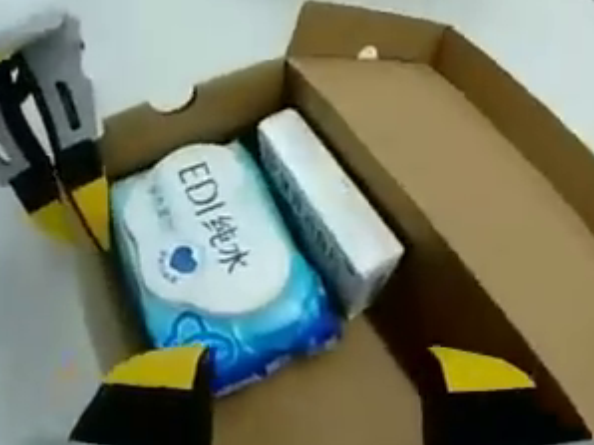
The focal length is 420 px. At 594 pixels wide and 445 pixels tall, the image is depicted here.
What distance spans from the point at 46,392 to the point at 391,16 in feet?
1.13

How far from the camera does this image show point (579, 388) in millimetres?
144

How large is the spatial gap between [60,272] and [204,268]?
0.13 metres

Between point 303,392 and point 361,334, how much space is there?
0.05 meters

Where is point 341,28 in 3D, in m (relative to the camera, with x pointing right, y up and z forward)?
(0.030, 0.128, 0.257)

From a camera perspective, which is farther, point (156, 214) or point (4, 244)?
point (4, 244)

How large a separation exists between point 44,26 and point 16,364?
0.21 metres

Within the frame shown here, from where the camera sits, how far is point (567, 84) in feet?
1.38

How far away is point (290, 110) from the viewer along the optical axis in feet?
0.85

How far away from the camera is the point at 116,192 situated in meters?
0.23

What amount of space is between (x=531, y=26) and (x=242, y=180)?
526 millimetres

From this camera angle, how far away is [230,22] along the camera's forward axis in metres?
0.44

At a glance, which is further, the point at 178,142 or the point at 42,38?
the point at 178,142

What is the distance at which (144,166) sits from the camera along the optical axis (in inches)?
9.72

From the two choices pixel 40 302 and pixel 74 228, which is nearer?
pixel 74 228

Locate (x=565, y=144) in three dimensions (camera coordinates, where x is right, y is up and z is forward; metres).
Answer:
(0.192, 0.050, 0.254)

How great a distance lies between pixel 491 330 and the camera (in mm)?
171

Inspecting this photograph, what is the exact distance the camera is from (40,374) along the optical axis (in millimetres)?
217

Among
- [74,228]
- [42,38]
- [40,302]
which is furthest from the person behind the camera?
[40,302]

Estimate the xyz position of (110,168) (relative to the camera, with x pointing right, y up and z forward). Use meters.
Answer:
(-0.112, 0.030, 0.235)

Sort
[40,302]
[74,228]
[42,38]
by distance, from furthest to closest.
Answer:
[40,302]
[74,228]
[42,38]

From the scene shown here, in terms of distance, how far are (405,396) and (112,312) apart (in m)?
0.18

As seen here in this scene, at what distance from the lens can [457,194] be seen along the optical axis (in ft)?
0.69
